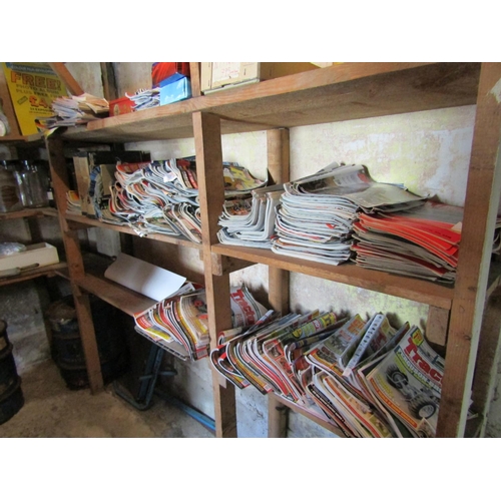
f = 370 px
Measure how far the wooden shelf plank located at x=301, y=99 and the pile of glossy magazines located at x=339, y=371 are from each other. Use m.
0.85
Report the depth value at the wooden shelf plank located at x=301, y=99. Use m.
1.07
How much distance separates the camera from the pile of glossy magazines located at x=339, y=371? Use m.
1.19
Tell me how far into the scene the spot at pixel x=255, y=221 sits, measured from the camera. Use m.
1.27
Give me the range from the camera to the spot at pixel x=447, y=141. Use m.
1.21
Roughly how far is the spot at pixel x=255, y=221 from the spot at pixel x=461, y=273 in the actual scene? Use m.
0.65
